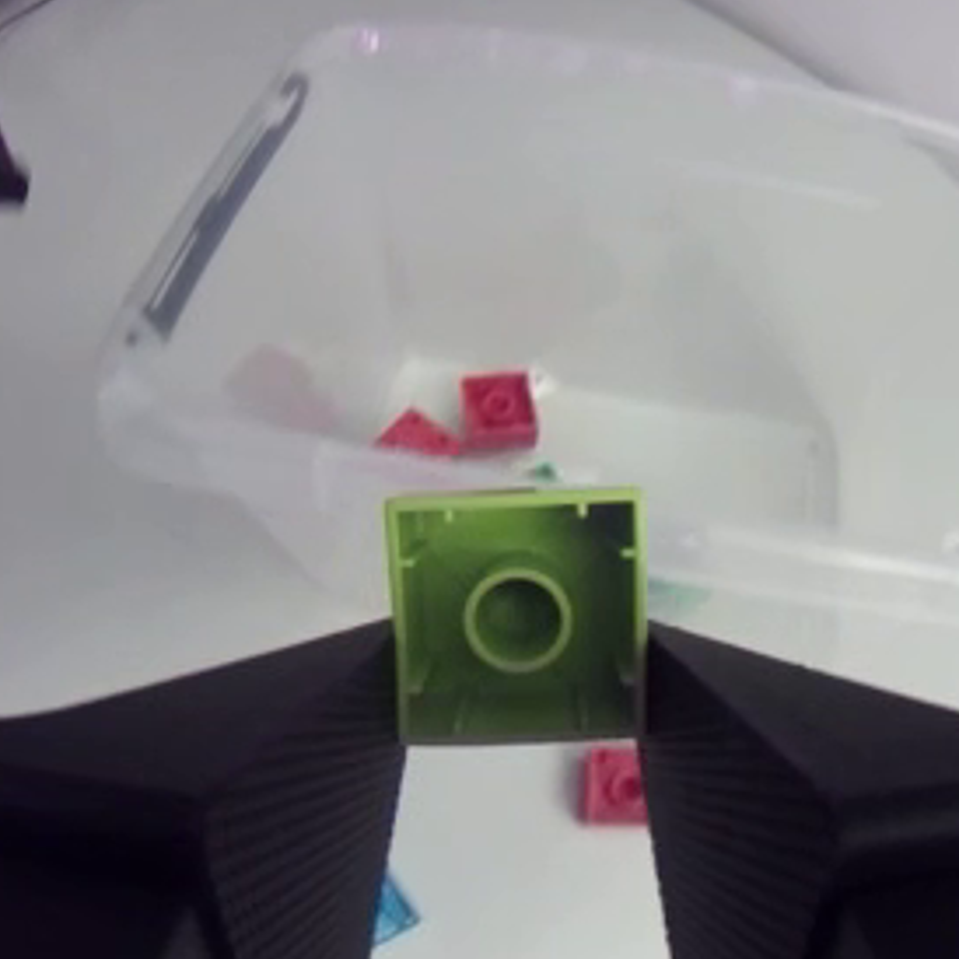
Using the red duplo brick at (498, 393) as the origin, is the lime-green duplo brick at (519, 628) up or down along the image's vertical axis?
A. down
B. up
A. down
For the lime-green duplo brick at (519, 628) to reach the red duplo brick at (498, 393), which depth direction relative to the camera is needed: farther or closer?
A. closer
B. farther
B. farther
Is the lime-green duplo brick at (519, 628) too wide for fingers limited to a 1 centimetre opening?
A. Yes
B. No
A. Yes
